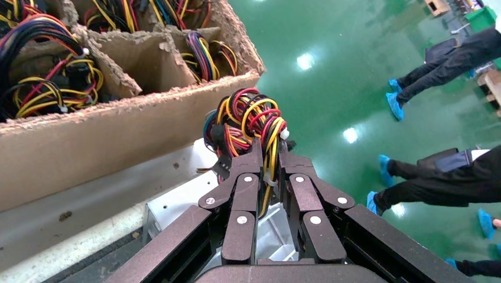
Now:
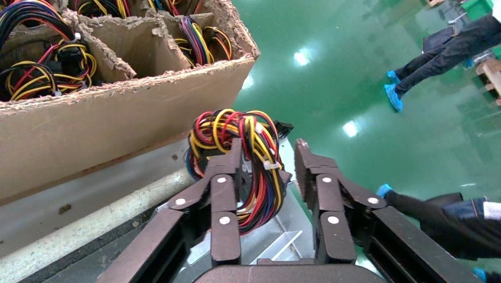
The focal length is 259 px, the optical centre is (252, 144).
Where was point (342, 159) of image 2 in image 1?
[342, 166]
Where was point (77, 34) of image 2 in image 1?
[85, 49]
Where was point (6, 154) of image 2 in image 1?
[11, 169]
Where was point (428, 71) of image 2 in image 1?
[429, 81]
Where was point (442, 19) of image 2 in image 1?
[445, 29]
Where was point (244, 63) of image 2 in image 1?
[249, 80]
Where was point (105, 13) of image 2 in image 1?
[114, 28]
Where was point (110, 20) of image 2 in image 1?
[118, 35]
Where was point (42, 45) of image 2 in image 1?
[51, 60]
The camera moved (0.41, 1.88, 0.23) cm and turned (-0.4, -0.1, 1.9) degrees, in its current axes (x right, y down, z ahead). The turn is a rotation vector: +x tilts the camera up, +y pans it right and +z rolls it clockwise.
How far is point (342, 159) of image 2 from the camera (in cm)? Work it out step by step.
Same point in image 1: (342, 166)
Lens distortion: small
With the camera's turn undone = (342, 166) rotated by (0.4, 0.1, -1.9) degrees = (343, 161)
Disparity in y = 161 - 159 = 2 px, too small to triangulate
Estimated depth: about 184.9 cm
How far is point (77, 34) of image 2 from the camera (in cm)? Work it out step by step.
Same point in image 1: (85, 49)
Lens distortion: small
With the camera's turn undone = (85, 49) rotated by (0.4, 0.1, -1.9) degrees = (82, 53)
Disparity in y = 53 - 34 = 19 px
Pixels from centre = 53 - 144 = -91 px
Depth = (focal length * move down - pixels from centre * move ahead) / disparity = (259 * 1.88 - (-91) * 0.23) / 19 = (486.92 - (-20.93)) / 19 = 507.85 / 19 = 26.7 cm
